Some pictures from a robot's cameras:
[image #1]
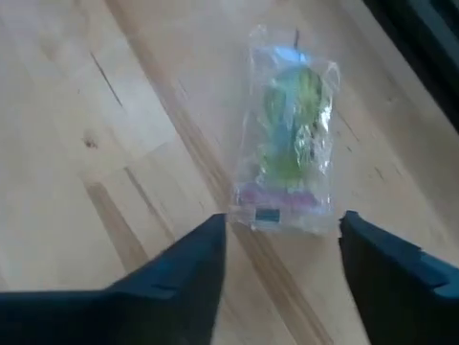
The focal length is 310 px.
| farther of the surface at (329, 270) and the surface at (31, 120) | The surface at (31, 120) |
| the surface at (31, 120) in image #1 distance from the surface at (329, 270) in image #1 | 140 millimetres |
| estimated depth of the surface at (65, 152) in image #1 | 137 millimetres |
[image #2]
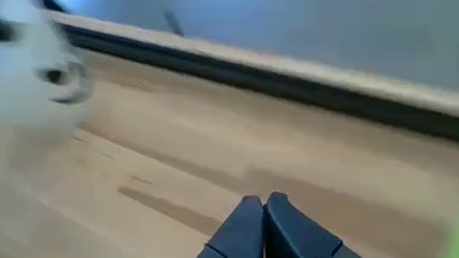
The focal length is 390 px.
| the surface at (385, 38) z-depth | 1362 millimetres |
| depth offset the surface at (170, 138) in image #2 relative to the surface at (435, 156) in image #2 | 93 millimetres |
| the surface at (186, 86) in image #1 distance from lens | 134 millimetres |
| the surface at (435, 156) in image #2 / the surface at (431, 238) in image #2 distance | 64 millimetres |
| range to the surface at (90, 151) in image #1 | 136 millimetres |
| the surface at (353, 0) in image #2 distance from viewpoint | 1486 millimetres |
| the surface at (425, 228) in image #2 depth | 282 millimetres |
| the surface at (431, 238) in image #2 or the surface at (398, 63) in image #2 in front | The surface at (431, 238) in image #2 |
